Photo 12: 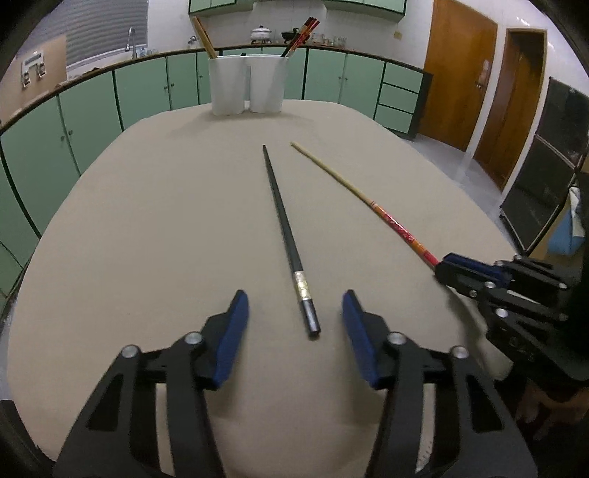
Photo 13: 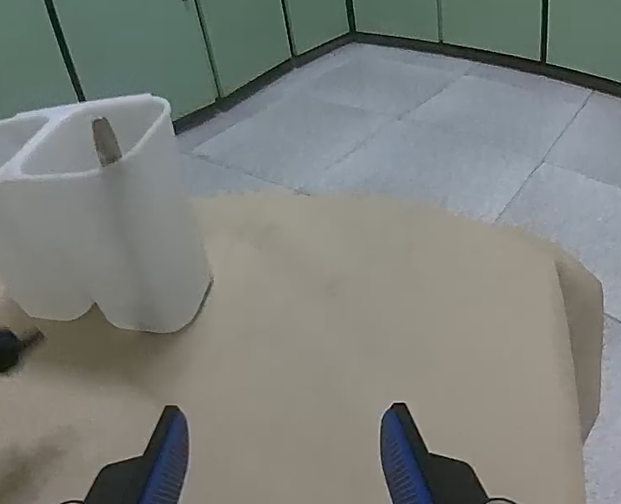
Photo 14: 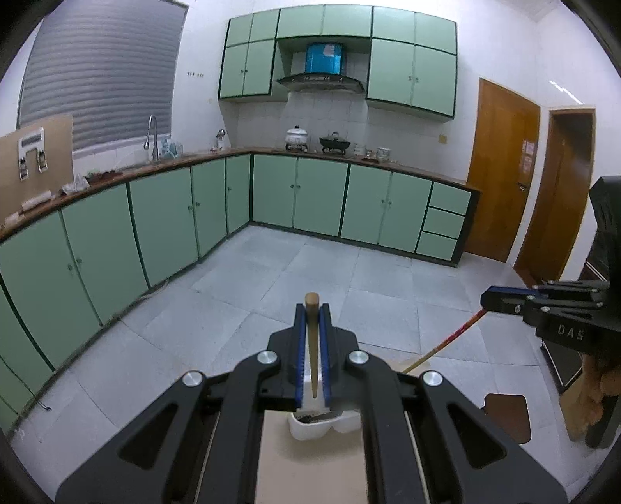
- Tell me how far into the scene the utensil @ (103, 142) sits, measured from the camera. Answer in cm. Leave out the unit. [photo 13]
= 20.0
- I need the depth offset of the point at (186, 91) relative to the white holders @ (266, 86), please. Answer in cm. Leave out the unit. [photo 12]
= 114.6
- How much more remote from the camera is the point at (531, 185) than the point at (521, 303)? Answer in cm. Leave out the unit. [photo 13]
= 97.1
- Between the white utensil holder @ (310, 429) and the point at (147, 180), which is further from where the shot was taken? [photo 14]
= point at (147, 180)
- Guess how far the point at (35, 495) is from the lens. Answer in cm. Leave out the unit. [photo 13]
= 21.3
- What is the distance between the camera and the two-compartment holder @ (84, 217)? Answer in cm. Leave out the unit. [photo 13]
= 22.5
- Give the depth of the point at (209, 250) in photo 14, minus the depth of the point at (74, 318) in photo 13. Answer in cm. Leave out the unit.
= 149.6
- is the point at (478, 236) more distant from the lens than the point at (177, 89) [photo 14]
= Yes.
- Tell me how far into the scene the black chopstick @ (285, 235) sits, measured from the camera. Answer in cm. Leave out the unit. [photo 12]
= 16.3
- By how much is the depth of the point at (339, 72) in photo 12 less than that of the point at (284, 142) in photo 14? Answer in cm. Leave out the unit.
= 85.0
